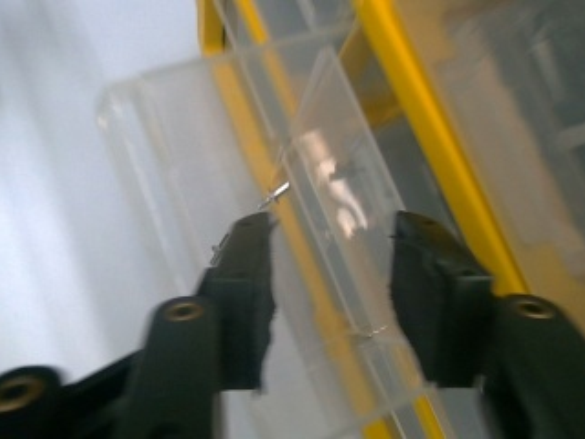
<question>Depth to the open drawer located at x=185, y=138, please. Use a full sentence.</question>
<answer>The estimated depth of the open drawer located at x=185, y=138 from the camera is 33 cm.</answer>
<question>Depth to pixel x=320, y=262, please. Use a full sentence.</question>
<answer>The estimated depth of pixel x=320, y=262 from the camera is 29 cm.</answer>
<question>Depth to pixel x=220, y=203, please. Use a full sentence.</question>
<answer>The estimated depth of pixel x=220, y=203 from the camera is 32 cm.</answer>
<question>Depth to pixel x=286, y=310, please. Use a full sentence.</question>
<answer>The estimated depth of pixel x=286, y=310 from the camera is 31 cm.</answer>
